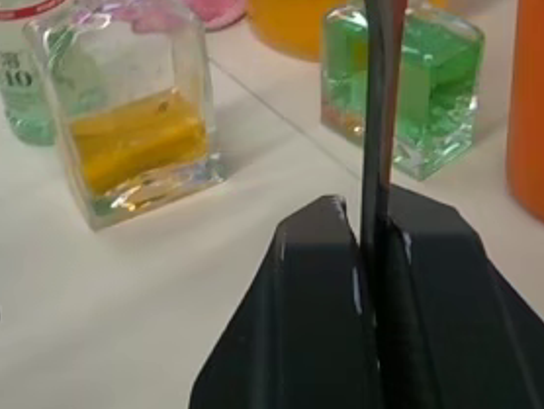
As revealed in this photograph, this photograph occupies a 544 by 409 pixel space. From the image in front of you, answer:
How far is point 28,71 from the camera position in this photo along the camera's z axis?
48.1 cm

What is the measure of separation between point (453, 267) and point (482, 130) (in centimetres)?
44.6

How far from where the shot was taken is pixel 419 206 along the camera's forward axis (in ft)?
0.265

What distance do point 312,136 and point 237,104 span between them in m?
0.064

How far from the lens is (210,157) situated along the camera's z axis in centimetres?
45.9

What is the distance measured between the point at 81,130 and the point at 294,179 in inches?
5.22

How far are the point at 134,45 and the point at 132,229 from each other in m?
0.110

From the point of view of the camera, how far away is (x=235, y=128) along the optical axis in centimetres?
51.5

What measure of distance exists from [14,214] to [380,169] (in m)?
0.416

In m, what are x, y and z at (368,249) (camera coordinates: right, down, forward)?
(0.010, 0.005, 0.082)

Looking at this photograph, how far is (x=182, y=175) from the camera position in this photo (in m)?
0.456

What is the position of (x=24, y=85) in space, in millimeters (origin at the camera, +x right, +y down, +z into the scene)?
(-159, -77, 486)

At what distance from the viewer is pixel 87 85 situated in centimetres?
40.3

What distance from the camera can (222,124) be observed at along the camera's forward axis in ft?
1.698

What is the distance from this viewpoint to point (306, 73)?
559 millimetres

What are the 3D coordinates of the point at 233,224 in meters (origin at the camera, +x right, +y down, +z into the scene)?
(-0.023, 0.011, 0.448)

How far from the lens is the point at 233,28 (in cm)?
61.5

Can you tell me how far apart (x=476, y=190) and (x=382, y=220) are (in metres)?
0.391
